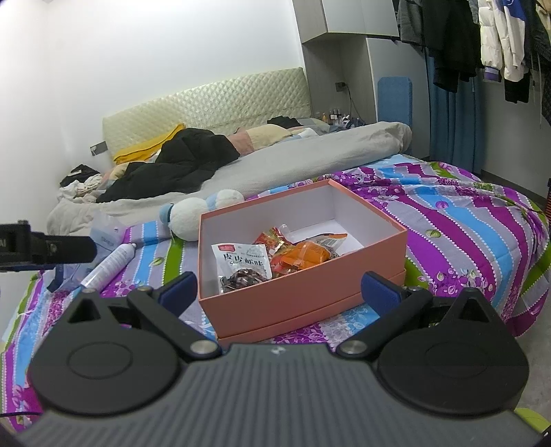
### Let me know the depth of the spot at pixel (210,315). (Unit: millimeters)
338

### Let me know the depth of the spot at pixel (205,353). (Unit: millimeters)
54

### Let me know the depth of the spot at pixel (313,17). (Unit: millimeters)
1596

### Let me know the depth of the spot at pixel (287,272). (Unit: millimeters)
471

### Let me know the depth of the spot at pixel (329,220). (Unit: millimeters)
682

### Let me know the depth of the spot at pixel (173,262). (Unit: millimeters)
637

